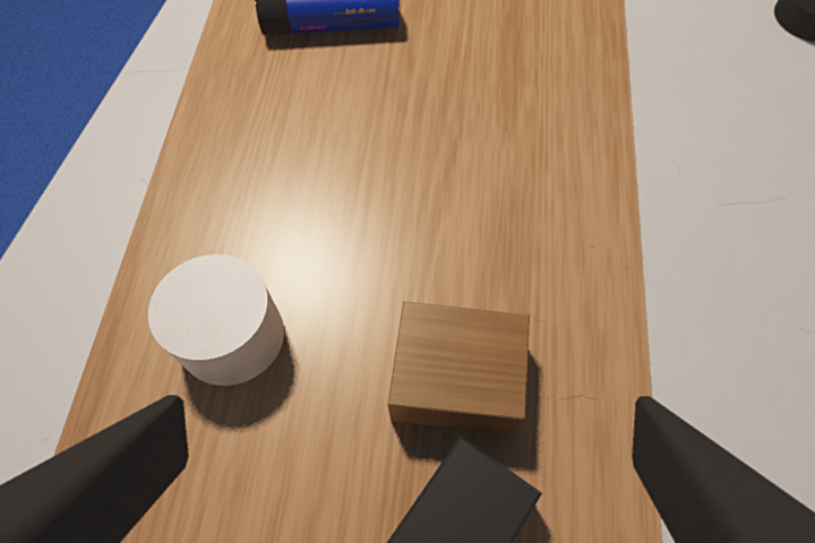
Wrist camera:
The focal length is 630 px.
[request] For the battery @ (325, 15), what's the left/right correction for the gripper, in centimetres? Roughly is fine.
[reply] About 6 centimetres left.
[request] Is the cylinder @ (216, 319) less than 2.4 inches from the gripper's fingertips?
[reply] no
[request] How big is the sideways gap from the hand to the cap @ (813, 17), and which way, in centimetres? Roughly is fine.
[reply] About 20 centimetres right.
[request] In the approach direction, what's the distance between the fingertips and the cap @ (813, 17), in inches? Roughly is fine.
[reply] 10 inches ahead.
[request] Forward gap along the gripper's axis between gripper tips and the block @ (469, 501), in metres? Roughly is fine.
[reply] Looks like 0.07 metres.
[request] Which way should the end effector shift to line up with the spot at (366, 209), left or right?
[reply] That's left.
